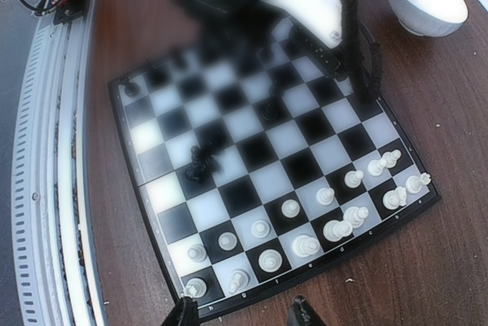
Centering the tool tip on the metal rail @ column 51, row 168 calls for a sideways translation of 0.233 metres left.
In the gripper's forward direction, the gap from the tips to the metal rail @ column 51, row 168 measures 0.202 metres.
